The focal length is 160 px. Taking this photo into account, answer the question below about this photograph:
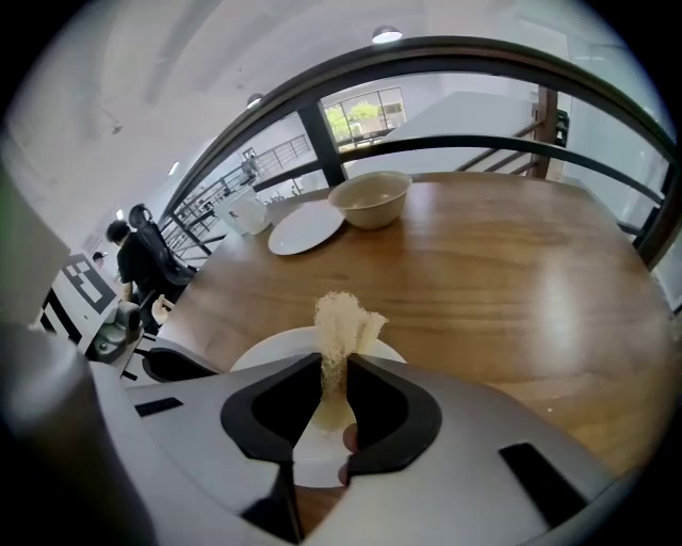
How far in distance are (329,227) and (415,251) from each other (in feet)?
0.444

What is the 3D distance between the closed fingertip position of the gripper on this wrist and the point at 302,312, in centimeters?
7.8

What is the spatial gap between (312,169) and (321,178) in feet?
0.136

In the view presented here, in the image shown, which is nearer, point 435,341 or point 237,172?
point 435,341

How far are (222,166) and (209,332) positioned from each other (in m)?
4.738

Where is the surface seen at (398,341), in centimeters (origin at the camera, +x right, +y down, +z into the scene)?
(4.6, 5.3, 12.4)

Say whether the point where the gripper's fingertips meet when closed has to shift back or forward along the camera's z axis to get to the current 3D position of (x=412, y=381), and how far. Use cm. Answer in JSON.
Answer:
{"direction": "back", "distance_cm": 3.9}

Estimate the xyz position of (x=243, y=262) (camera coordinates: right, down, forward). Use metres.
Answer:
(-0.194, -0.027, 0.294)

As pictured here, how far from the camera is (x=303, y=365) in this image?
8.5cm

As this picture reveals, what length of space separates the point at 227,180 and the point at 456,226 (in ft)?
15.481

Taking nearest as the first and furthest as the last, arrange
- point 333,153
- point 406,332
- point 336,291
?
point 406,332, point 336,291, point 333,153

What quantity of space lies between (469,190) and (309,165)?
409mm

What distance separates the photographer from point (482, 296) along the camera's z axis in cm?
11.8

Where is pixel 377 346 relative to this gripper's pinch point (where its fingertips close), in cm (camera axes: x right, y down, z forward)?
(3.5, 0.1, 1.4)

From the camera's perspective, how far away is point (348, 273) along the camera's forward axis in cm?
18.8

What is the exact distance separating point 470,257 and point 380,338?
127 millimetres

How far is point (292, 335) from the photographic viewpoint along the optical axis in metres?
0.144

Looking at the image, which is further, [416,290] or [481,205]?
[481,205]

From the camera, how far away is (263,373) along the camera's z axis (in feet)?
0.228

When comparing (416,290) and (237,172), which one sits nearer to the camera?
(416,290)

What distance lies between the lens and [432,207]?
0.213 meters

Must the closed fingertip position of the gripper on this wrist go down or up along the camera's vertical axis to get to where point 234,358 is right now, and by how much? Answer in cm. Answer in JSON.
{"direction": "down", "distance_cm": 4.6}

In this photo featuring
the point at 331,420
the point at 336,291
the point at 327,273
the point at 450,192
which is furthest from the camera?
the point at 450,192

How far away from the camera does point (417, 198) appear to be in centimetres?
23.8

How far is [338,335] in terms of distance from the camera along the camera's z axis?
108mm

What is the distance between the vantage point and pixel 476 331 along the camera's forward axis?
4.13 inches

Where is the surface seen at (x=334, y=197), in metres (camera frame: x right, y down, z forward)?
(-0.011, -0.117, 0.228)
